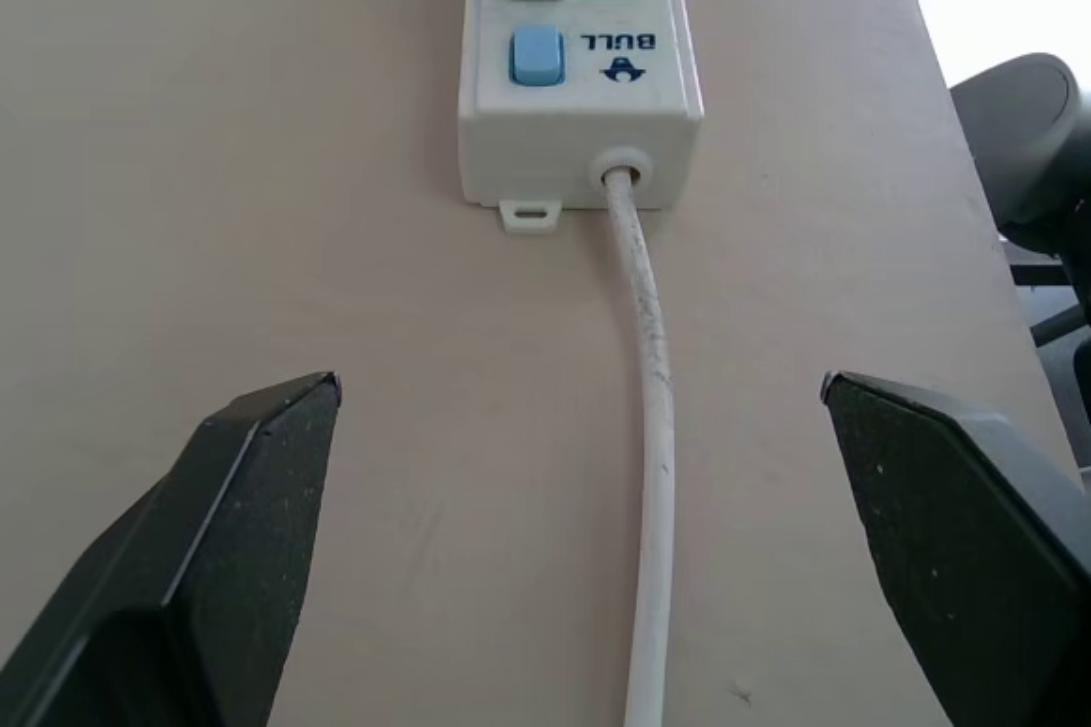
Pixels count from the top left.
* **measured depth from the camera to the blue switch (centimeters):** 17
